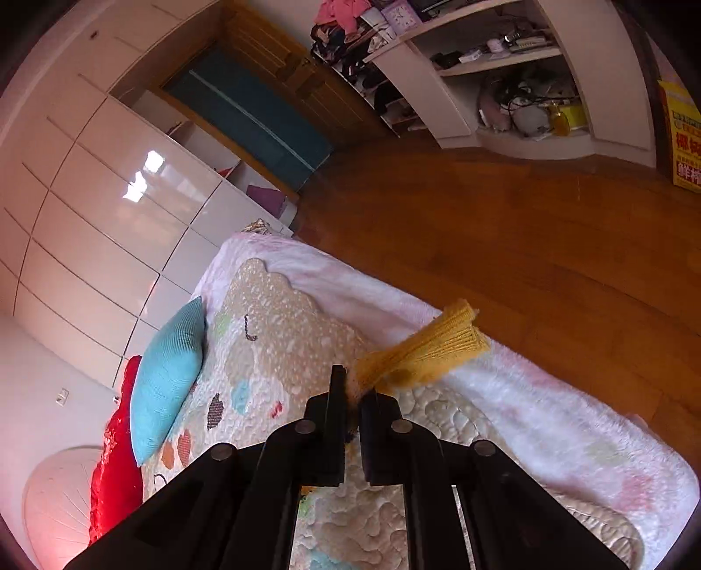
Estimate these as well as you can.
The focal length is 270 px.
Find a white fleece blanket and give the pixel. Answer in JSON.
=> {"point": [548, 417]}
Between point <462, 428> and point <396, 443>, which is further from where the shot was taken? Answer in JSON.
=> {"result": "point <462, 428>"}
what is distance of point <204, 117> to the camera
Use inches. A rough figure will do. Answer in JSON.
=> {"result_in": 79}
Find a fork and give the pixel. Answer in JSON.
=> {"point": null}
